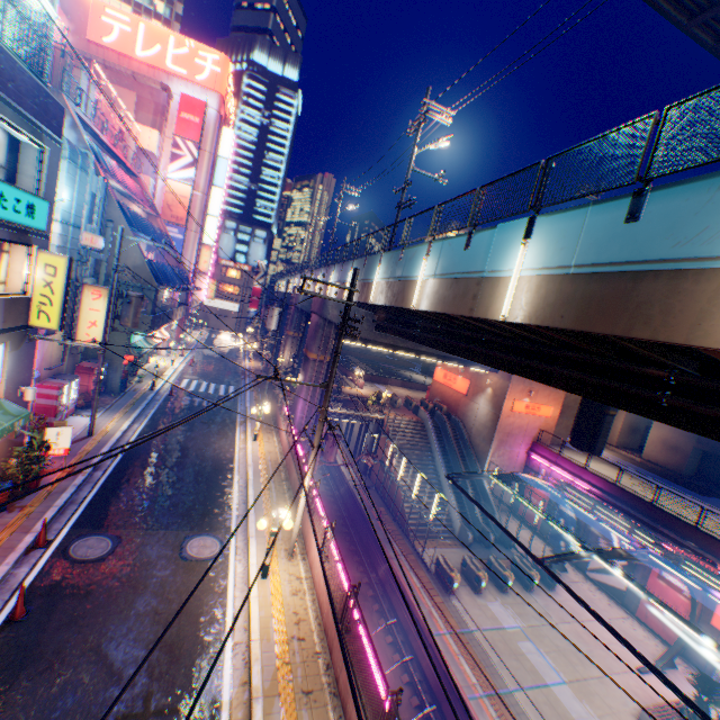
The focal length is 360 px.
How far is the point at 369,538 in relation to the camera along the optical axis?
26.1m

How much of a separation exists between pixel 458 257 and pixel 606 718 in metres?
21.1

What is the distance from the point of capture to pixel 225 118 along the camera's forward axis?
45.0 meters

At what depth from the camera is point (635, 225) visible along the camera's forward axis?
6215mm

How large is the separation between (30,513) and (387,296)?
1499 cm

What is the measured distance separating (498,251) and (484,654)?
1933 cm

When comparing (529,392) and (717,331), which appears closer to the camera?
(717,331)

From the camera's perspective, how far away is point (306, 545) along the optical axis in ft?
42.6

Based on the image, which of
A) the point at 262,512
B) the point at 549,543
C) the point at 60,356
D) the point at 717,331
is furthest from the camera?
the point at 549,543

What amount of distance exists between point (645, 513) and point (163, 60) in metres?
59.3

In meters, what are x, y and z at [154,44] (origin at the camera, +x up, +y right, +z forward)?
(33.04, -21.49, 37.69)

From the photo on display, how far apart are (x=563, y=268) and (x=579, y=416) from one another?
37.7 meters

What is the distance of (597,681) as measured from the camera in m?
17.7

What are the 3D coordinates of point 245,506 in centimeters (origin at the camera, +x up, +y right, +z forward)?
(-613, -477, 1502)

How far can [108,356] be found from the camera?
76.2 ft

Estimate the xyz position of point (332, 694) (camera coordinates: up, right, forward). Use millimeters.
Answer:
(-7743, -638, 8328)

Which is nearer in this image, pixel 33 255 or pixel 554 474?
pixel 33 255

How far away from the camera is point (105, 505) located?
13.1 metres

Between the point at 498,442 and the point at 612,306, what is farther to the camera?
the point at 498,442

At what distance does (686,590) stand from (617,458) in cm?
2189

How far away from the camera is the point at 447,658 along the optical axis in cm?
1698

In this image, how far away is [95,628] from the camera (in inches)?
345

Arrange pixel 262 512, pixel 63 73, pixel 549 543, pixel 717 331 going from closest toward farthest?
1. pixel 717 331
2. pixel 262 512
3. pixel 63 73
4. pixel 549 543
